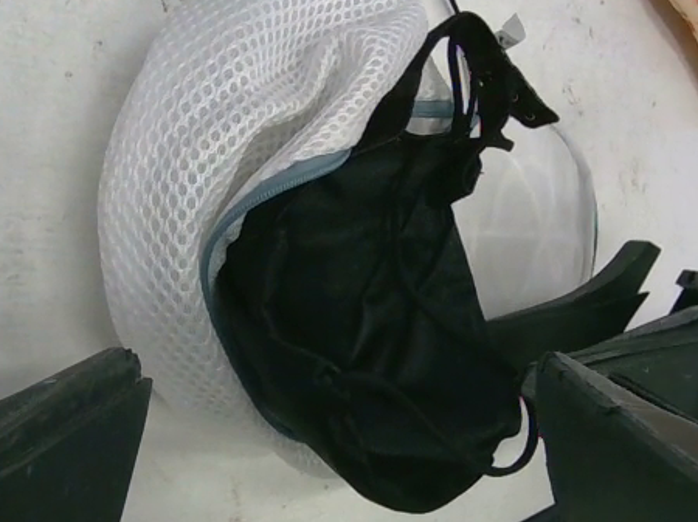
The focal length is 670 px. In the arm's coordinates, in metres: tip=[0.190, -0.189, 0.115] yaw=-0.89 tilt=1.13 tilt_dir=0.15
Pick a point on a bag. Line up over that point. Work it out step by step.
Bag: at (379, 380)
Going straight down, the gripper lands at: (188, 348)
Gap right in the picture ≈ 0.055 m
Gap up in the picture ≈ -0.012 m
Picture right, in the arm's axes = (cos(yaw), sin(yaw)) = (cos(-0.89), sin(-0.89)) = (0.629, -0.777)
Picture up, in the arm's axes = (-sin(yaw), cos(yaw)) = (0.777, 0.629)
Move = gap right × picture right + gap up × picture up = 0.055 × (0.629, -0.777) + (-0.012) × (0.777, 0.629) = (0.025, -0.050) m
Goal = tip + move = (0.190, -0.189) + (0.025, -0.050) = (0.215, -0.239) m
Length of the move = √(0.025² + (-0.050)²) = 0.056 m
Already lined up (within 0.02 m)? 0.056 ≥ 0.02, so no
